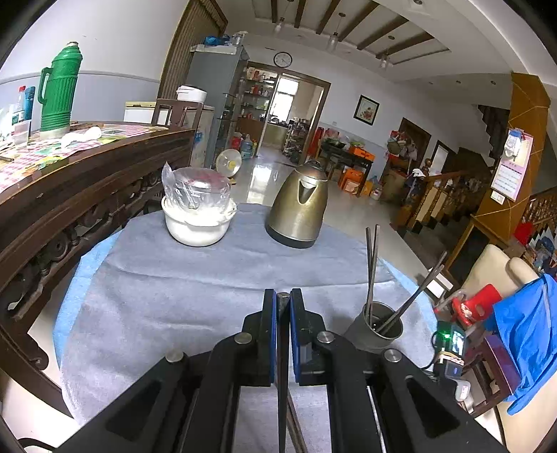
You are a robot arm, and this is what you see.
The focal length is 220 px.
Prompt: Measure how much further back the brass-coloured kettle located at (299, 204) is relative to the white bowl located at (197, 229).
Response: I'd say 0.1m.

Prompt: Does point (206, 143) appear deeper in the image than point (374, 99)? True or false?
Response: false

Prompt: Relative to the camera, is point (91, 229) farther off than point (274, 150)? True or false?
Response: false

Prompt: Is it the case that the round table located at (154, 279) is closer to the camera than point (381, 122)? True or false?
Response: true

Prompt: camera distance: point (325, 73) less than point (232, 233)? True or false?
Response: false

